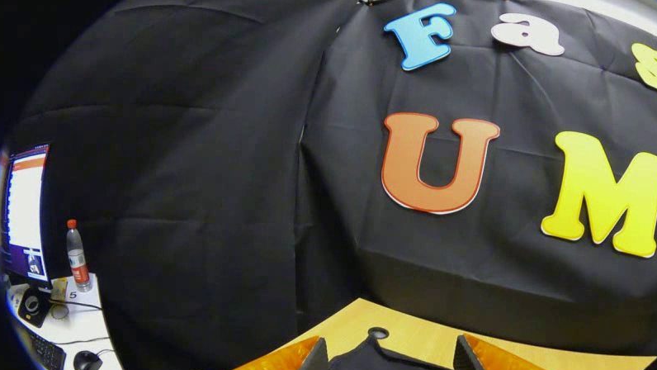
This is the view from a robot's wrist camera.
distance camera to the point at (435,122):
68.1 cm
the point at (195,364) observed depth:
66.0 cm
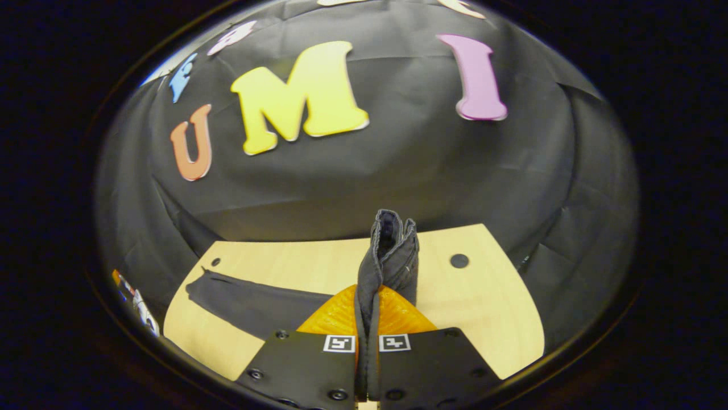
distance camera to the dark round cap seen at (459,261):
41.0 cm
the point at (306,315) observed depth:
32.0 cm
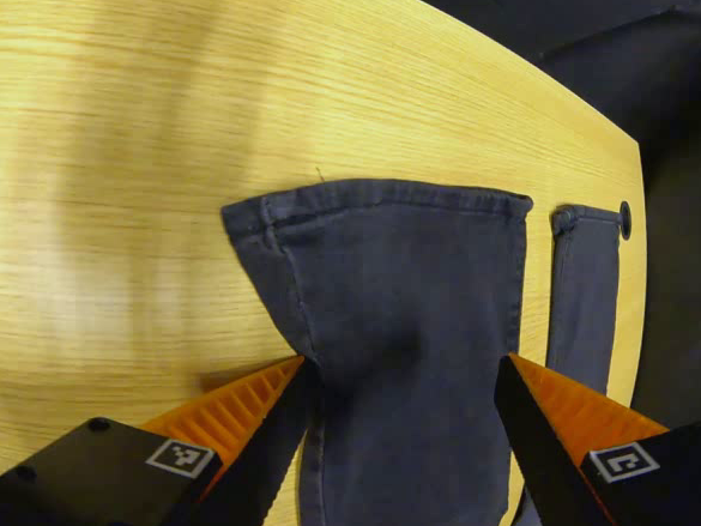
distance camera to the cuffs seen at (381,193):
16.3 cm
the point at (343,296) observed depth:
15.6 cm
